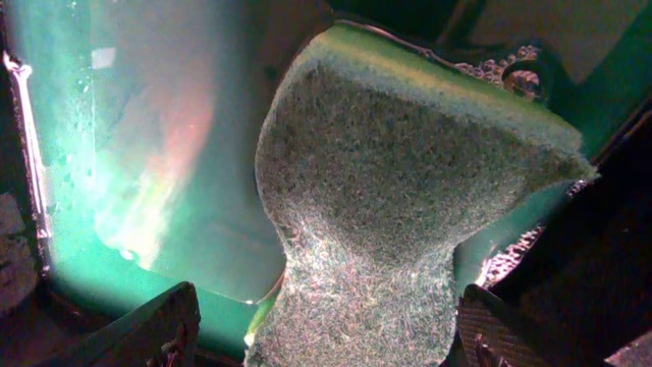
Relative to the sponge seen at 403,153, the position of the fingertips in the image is lower.
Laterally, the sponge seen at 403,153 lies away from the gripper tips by 1.7 centimetres to the right.
